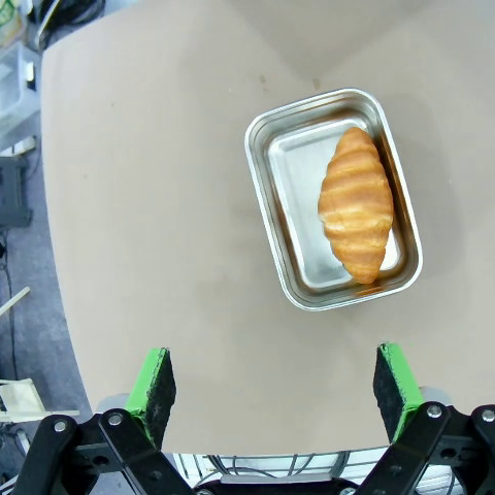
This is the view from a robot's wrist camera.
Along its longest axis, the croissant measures 5.7 inches.
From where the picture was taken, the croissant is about 12.7 inches away.
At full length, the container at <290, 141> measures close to 7.5 inches.
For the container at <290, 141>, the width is 5.1 inches.
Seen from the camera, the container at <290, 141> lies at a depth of 14.6 inches.
